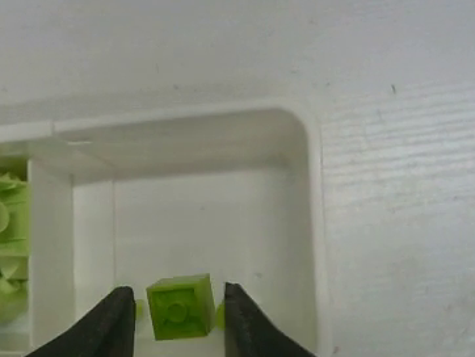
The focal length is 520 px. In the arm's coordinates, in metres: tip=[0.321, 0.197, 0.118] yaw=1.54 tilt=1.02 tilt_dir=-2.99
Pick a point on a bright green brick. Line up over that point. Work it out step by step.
Bright green brick: at (181, 303)
Spot straight below the gripper: (178, 296)
Gap right in the image ≈ 0.002 m
Gap up in the image ≈ -0.002 m
Image right, in the arm's axes = (cos(yaw), sin(yaw)) = (cos(1.54), sin(1.54)) = (0.031, 1.000)
Image up, in the arm's axes = (-sin(yaw), cos(yaw)) = (-1.000, 0.031)
Move = gap right * image right + gap up * image up = 0.002 * (0.031, 1.000) + (-0.002) * (-1.000, 0.031) = (0.002, 0.002) m
New position = tip + move = (0.321, 0.197) + (0.002, 0.002) = (0.323, 0.199) m
Distance to move = sqrt(0.002^2 + 0.002^2) = 0.003 m
Already lined up (within 0.02 m)? 0.003 < 0.02, so yes
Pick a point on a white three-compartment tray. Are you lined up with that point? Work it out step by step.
White three-compartment tray: at (151, 196)
Spot straight below the gripper: (178, 296)
Gap right in the image ≈ -0.042 m
Gap up in the image ≈ 0.047 m
Image right, in the arm's axes = (cos(yaw), sin(yaw)) = (cos(1.54), sin(1.54)) = (0.031, 1.000)
Image up, in the arm's axes = (-sin(yaw), cos(yaw)) = (-1.000, 0.031)
Move = gap right * image right + gap up * image up = -0.042 * (0.031, 1.000) + 0.047 * (-1.000, 0.031) = (-0.048, -0.041) m
New position = tip + move = (0.321, 0.197) + (-0.048, -0.041) = (0.273, 0.156) m
Distance to move = sqrt((-0.048)^2 + (-0.041)^2) = 0.063 m
Lined up (within 0.02 m)? 0.063 >= 0.02, so no
